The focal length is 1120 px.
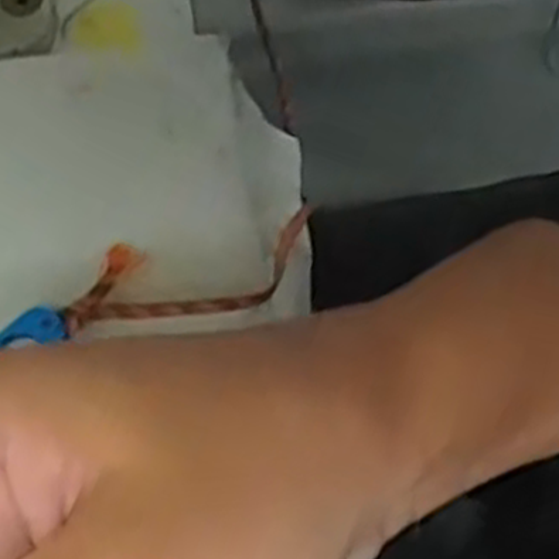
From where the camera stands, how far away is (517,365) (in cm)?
25.2

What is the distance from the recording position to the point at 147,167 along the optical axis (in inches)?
15.20

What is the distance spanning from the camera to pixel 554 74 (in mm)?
806

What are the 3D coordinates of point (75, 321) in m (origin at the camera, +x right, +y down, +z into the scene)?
(-0.064, 0.013, 0.359)

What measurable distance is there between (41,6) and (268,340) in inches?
9.79

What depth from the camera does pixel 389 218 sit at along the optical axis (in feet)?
3.229

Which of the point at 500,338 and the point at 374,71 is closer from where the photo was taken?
the point at 500,338

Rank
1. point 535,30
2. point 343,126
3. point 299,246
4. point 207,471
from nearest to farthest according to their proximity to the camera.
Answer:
point 207,471 < point 299,246 < point 535,30 < point 343,126

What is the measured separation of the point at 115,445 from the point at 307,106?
61.3 cm

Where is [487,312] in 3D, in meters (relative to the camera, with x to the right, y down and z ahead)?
(0.048, 0.008, 0.257)

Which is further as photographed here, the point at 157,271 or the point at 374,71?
the point at 374,71

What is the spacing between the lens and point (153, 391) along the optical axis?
8.39 inches

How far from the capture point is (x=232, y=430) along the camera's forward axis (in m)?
0.208

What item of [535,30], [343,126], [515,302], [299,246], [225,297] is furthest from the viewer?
[343,126]

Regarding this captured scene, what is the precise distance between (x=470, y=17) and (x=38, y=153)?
39.7 cm

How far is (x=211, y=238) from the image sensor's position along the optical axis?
38.0 centimetres

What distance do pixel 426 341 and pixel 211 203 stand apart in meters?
0.156

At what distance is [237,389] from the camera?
215 mm

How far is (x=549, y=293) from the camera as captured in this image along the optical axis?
26.5 cm

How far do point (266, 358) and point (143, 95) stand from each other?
192mm

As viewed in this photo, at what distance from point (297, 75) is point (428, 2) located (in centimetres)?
11.5

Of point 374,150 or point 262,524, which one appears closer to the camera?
point 262,524

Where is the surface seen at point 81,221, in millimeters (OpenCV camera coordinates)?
(-67, -20, 381)
